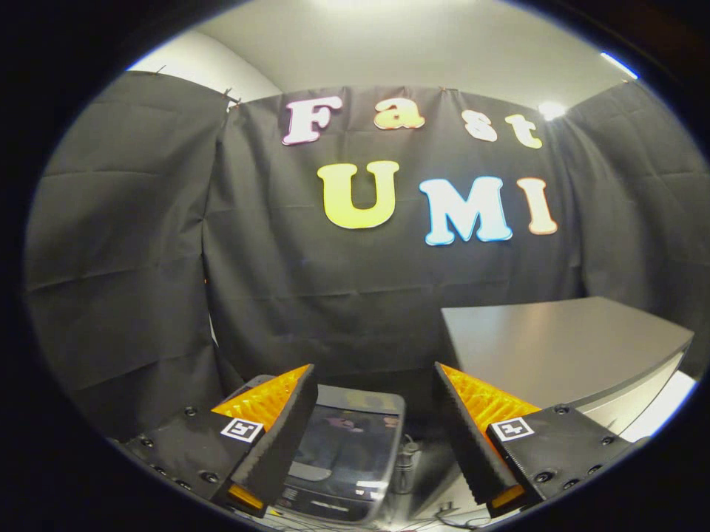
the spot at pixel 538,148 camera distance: 75.2cm
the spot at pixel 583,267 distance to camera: 69.6cm
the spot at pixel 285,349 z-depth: 87.1cm
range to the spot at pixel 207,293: 80.2cm
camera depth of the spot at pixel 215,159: 78.7cm
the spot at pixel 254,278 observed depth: 85.7cm
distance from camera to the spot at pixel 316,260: 89.5cm
